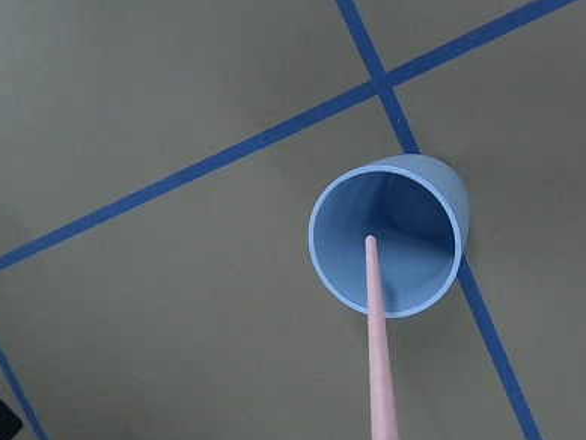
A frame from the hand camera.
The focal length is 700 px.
Depth estimate for the point at 133,196, please. Answer in inches. Just the number.
=> 20.6
Estimate depth: the point at 302,404. Answer in inches. Just the number.
=> 20.2
If I'm looking through this camera, how far away is the point at 234,397? Answer in inches. Just the number.
=> 21.0
What is the distance between the camera and the point at 26,109? Answer in inches. Just the number.
=> 21.1
Check whether the distance from the camera to the point at 115,422 exceeds 11 inches. True or false?
=> True
Looking at this photo, what's the depth of the point at 277,247? Answer in inches. Just the number.
=> 19.2
What's the depth of the point at 225,398 in this frame? Answer in inches. Just the number.
=> 21.2
